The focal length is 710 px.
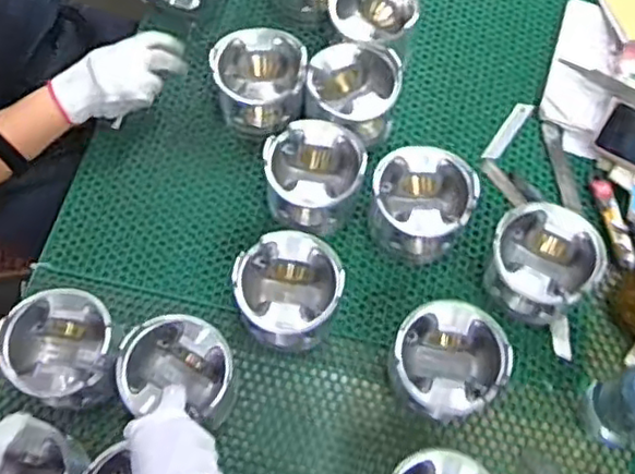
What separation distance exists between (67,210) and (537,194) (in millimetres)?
585

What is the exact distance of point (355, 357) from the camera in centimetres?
81.9

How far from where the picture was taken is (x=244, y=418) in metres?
0.78

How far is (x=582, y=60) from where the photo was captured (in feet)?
3.20

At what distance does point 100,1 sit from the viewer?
1.16 m

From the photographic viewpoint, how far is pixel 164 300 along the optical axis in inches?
32.74

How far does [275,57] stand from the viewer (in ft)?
2.92

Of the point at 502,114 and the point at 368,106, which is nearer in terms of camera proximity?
the point at 368,106

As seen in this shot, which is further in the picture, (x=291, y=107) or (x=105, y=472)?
(x=291, y=107)

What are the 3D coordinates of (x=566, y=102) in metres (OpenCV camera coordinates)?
(0.332, -0.179, 0.951)

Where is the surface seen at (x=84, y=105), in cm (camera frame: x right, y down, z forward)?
(-27.6, -15.6, 83.8)

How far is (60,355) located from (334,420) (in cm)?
30.5

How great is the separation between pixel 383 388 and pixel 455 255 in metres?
0.18

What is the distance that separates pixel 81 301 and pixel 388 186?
366 millimetres

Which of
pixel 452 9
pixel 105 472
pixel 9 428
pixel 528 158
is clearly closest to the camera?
pixel 9 428

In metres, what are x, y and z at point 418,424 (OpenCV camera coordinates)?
(0.112, 0.208, 0.796)

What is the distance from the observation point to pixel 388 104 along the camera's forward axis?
0.86 m

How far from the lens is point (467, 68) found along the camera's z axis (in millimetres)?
995

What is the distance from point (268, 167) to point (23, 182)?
529 millimetres

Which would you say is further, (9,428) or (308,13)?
(308,13)

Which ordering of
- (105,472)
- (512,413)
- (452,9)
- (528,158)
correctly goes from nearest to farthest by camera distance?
(105,472), (512,413), (528,158), (452,9)

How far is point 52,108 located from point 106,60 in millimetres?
86

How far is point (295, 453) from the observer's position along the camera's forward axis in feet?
2.56
